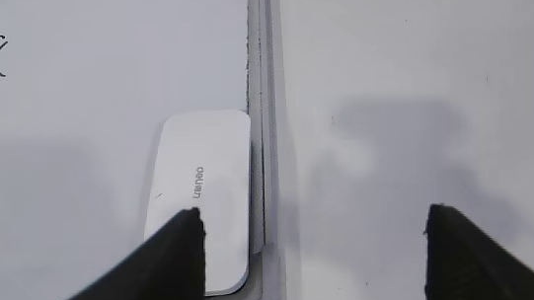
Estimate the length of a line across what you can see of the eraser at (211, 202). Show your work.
Actual span ≈ 6.2 cm
Endpoints: (148, 201), (248, 203)
Span in pixels = √((248 − 148)² + (203 − 201)²) = 100 px
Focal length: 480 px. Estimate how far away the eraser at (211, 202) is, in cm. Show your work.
Depth = focal length × actual span ÷ span in pixels = 480 × 6.2 ÷ 100 = 29.8 cm
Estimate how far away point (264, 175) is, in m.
0.34
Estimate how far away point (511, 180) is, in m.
0.34
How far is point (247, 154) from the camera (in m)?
0.33
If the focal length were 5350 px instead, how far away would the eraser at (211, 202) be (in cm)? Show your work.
Depth = focal length × actual span ÷ span in pixels = 5350 × 6.2 ÷ 100 = 331.7 cm
